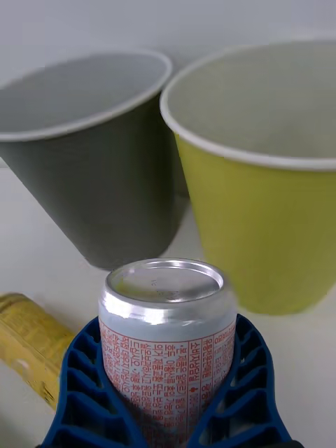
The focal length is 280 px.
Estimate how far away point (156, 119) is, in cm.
25.2
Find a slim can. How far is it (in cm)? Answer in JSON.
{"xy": [168, 341], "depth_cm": 8.3}
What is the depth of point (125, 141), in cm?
23.8
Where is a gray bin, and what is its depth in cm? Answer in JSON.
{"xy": [99, 150], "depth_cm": 23.2}
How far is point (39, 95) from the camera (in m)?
0.321
